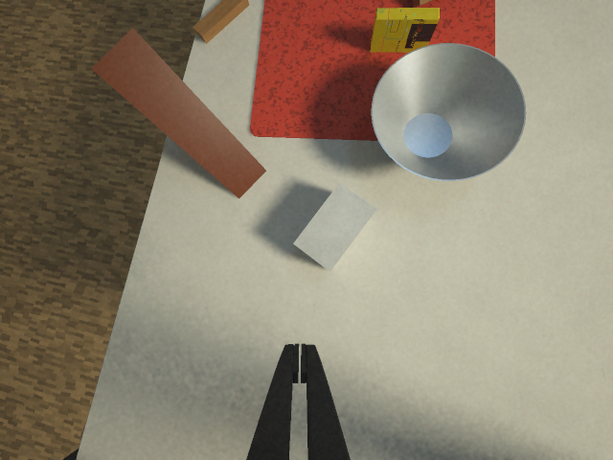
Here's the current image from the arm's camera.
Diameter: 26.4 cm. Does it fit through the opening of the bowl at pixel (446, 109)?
No

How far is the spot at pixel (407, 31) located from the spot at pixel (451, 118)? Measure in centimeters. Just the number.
10.2

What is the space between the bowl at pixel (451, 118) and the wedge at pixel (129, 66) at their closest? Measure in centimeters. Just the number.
12.7

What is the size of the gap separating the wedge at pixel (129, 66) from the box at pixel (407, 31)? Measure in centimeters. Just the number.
18.4

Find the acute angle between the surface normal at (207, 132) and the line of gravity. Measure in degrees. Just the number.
47

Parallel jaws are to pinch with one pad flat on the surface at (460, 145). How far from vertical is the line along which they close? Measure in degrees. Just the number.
49

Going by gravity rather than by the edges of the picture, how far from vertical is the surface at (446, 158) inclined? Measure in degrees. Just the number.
41

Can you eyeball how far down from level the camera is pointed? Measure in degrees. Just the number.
81

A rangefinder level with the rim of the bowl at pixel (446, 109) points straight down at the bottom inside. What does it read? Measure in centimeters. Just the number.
4.8

